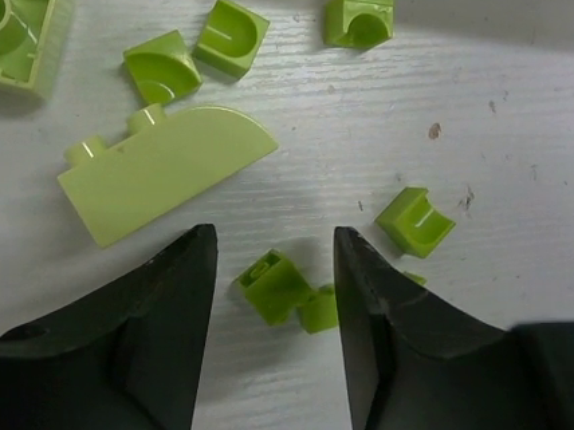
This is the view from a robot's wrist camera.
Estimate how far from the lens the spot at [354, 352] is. 9.9cm
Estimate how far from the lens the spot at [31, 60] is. 12.1cm
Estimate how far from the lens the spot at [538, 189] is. 18.5cm
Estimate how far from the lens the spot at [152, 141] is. 11.9cm
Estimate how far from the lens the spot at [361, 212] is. 16.8cm
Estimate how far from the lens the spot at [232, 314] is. 15.9cm
